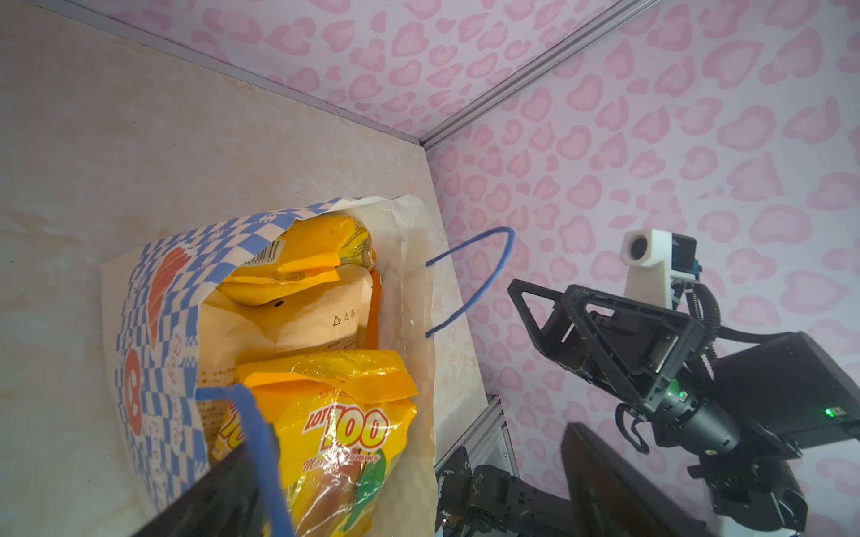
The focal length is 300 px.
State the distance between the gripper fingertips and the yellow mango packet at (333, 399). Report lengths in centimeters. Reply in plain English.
Straight-line range from the fingertips to the yellow mango packet at (333, 399): 12.0 cm.
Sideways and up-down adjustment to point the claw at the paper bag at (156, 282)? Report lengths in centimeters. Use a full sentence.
Lining the jaws up with the paper bag requires a translation of 15.4 cm to the left and 0.1 cm up.
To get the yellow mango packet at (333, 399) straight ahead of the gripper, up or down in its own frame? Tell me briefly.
Go down.
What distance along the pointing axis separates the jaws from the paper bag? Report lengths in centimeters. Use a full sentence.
Counting only the direction the gripper points, the paper bag is ahead of the jaw tips by 9.6 cm.
